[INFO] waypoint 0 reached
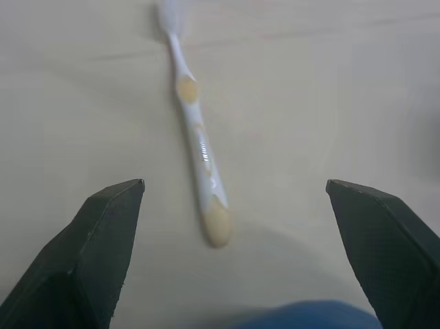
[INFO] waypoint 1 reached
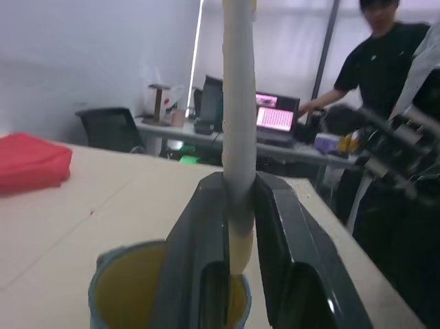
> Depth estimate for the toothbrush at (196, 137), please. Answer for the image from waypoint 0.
Approximately 17.4 cm.
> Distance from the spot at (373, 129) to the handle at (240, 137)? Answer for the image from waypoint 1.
I'd say 16.4 cm.
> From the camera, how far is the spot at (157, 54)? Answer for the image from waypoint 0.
It's 18.8 cm away.
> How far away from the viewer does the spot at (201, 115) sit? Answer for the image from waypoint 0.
The depth is 18.0 cm.
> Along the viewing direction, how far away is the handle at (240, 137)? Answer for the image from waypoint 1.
I'd estimate 9.1 cm.
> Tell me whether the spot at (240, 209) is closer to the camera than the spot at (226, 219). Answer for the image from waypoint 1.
No
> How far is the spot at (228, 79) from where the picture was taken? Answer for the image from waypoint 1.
Its depth is about 9.1 cm.
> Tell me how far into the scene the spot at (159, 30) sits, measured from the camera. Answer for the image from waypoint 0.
The spot at (159, 30) sits about 19.3 cm away.
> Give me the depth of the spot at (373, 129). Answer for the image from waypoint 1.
20.8 cm from the camera.
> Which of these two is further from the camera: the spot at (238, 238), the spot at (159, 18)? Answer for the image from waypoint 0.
The spot at (159, 18) is further.
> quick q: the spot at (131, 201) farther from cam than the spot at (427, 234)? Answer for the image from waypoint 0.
Yes
